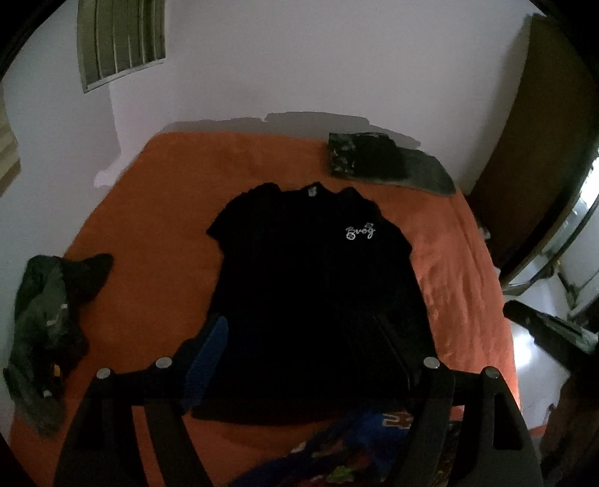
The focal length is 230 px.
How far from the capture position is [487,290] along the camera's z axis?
52.5 centimetres

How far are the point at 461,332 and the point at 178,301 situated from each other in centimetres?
68.5

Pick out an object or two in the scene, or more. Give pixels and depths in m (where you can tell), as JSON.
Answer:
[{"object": "colourful blue printed cloth", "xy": [356, 450]}, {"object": "crumpled dark green garment", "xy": [49, 330]}, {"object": "black T-shirt", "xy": [315, 277], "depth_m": 0.507}, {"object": "wooden wardrobe", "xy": [524, 150]}, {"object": "orange bed", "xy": [157, 210], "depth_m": 0.622}]

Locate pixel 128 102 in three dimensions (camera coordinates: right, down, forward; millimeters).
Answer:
(-654, -577, 554)

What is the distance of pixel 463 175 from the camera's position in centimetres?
103.7

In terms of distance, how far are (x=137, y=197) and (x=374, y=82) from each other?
3.575ft

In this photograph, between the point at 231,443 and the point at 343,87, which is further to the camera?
the point at 343,87

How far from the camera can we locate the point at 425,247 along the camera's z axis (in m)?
0.611

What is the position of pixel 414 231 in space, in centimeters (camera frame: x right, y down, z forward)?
(35.8, -6.6, 64.6)

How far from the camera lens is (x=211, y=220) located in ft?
1.997

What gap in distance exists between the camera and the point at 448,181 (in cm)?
78.8

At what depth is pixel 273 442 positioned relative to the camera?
30.2cm

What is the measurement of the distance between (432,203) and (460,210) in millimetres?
147

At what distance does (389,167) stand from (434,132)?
480mm

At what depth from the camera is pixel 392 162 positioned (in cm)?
76.7

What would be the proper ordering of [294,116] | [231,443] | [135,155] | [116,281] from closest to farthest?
[231,443] → [116,281] → [135,155] → [294,116]

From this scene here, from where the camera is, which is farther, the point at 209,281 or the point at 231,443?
the point at 209,281

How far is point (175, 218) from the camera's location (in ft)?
1.986
